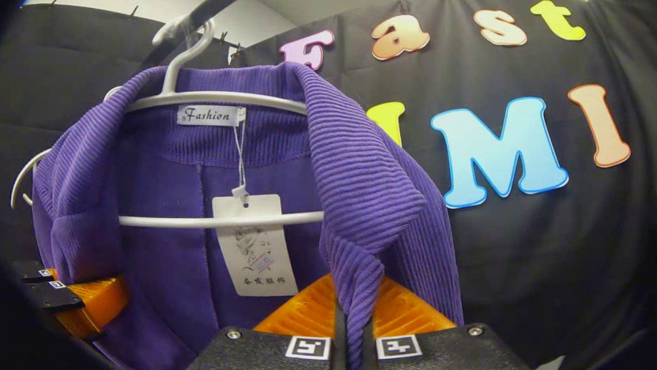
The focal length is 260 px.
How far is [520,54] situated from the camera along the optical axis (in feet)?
1.743

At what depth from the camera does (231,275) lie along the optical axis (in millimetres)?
162

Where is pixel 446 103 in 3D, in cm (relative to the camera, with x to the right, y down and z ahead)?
(34.3, -26.5, 64.6)

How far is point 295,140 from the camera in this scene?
0.159 m

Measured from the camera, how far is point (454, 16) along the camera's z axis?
2.157 feet

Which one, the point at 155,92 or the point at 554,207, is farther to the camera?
the point at 554,207

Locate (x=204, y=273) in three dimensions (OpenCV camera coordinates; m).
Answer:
(-0.091, 0.076, 0.161)

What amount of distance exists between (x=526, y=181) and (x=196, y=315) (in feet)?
2.343

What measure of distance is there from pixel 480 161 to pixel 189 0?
2.166 m

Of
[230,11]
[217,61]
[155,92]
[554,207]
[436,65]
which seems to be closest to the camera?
[155,92]

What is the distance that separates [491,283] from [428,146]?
1.544 ft

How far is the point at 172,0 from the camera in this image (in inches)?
41.77

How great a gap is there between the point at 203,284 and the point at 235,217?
0.231 feet

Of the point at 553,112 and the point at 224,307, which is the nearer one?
the point at 224,307

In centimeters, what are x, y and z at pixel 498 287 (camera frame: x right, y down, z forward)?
(42.9, 32.7, 50.9)

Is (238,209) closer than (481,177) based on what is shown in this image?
Yes

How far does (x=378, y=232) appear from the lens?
0.105 metres

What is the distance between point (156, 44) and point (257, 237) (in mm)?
198

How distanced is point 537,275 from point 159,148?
79.1 cm

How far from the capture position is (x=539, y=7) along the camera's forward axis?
0.473 metres

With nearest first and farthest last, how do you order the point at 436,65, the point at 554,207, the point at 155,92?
1. the point at 155,92
2. the point at 554,207
3. the point at 436,65

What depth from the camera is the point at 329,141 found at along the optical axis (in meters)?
0.112

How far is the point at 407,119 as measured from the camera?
2.296 feet
